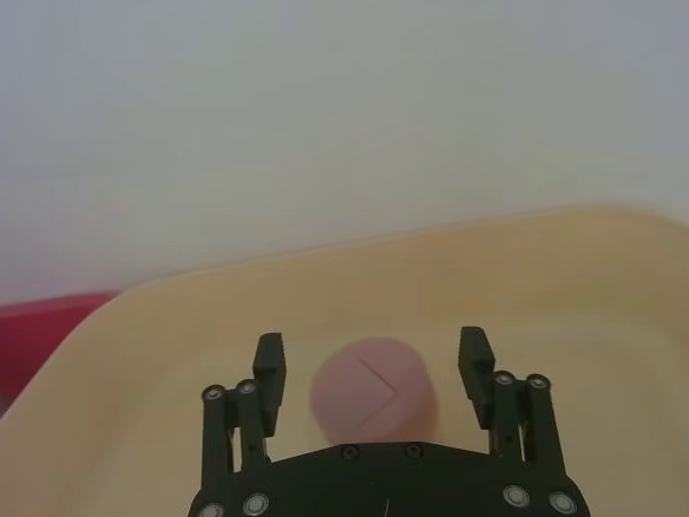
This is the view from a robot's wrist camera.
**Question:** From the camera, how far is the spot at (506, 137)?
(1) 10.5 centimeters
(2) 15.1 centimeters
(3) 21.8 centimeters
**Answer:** (3)

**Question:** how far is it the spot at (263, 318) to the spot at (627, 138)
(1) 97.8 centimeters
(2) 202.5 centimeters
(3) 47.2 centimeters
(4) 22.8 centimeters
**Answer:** (4)

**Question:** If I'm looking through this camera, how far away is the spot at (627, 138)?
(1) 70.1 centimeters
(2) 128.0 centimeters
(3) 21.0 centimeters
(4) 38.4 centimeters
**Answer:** (3)

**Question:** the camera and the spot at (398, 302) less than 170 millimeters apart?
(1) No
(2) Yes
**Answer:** (1)

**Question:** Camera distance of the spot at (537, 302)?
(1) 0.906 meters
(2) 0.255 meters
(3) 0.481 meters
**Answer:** (2)

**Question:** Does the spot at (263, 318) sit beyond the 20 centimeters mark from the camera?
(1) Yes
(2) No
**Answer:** (1)

